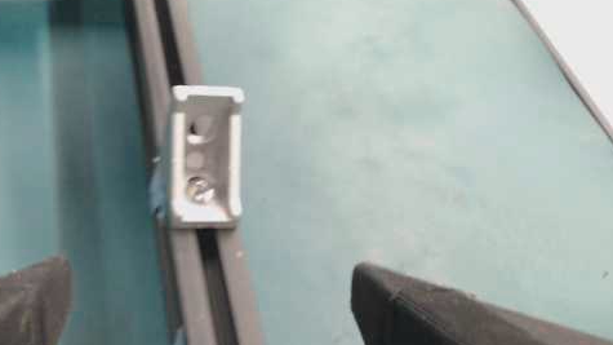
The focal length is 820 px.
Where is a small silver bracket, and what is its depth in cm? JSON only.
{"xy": [203, 158], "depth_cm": 23.1}
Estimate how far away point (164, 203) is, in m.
0.229
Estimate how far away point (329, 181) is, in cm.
29.9
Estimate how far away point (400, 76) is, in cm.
35.2
